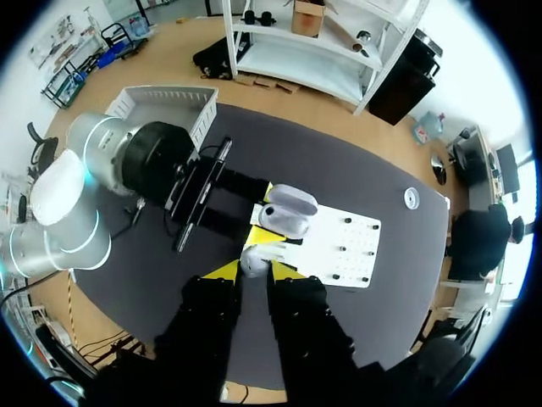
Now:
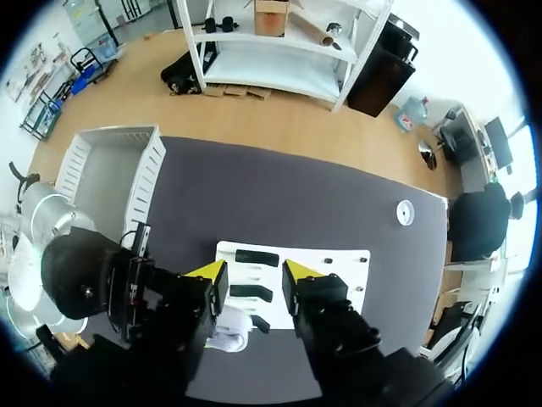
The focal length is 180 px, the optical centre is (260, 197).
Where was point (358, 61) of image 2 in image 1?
[383, 70]
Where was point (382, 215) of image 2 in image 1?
[392, 196]
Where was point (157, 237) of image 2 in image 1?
hidden
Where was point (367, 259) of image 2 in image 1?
[378, 228]
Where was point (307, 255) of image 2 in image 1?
[331, 212]
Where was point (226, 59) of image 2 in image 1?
[259, 51]
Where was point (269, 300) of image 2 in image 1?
[299, 242]
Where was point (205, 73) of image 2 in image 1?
[238, 61]
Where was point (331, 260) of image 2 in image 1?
[350, 220]
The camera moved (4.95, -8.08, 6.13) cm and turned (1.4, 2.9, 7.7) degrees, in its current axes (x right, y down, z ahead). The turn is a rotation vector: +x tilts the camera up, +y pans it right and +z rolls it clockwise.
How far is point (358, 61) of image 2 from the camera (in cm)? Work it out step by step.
In image 1: (383, 70)
Lens distortion: too large to triangulate
Depth ≈ 75.7 cm
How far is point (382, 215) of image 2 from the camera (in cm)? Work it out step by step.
In image 1: (392, 196)
Lens distortion: too large to triangulate
Depth ≈ 33.2 cm
